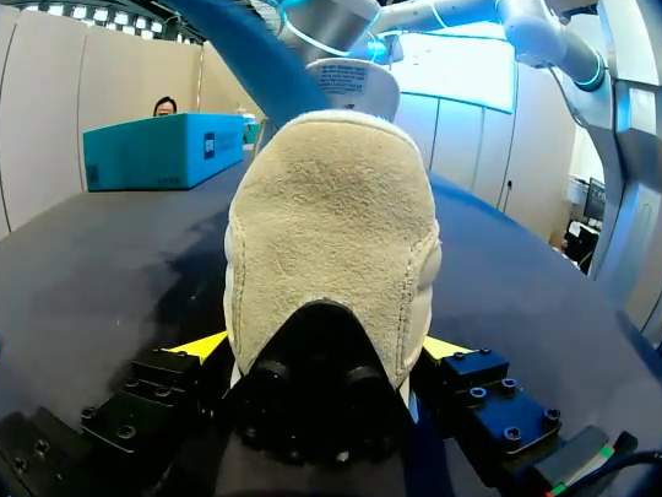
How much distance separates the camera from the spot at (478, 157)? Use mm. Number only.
1881
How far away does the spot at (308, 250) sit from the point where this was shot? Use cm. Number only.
7.7
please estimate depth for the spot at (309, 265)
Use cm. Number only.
7.6
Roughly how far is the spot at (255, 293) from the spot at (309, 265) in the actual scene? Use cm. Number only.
2.0
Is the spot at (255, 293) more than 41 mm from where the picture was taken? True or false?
true
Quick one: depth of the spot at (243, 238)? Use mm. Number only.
80
